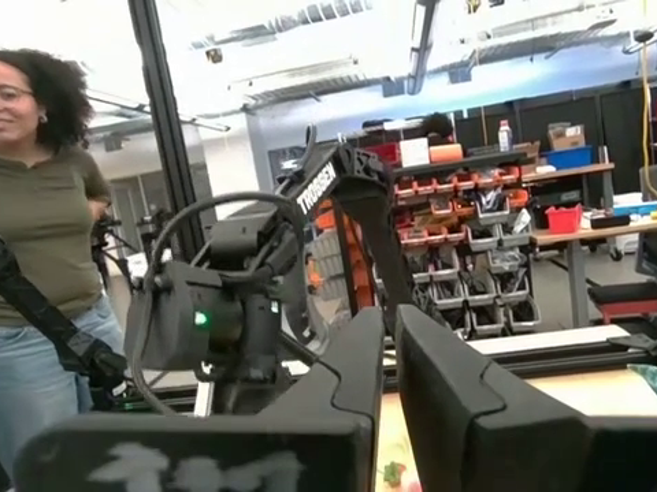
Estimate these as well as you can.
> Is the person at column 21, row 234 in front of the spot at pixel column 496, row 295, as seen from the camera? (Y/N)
Y
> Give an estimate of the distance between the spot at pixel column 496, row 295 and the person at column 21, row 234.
It comes to 1.90 m.
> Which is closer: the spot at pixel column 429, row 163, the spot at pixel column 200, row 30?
Closer: the spot at pixel column 429, row 163
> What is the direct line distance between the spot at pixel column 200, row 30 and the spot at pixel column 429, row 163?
Looks like 2.38 m.
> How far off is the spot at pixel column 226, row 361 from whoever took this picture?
Around 0.35 m.
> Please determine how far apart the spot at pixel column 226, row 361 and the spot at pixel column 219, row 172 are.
My estimate is 4.87 m.
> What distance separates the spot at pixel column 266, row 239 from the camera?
Depth: 0.37 m.
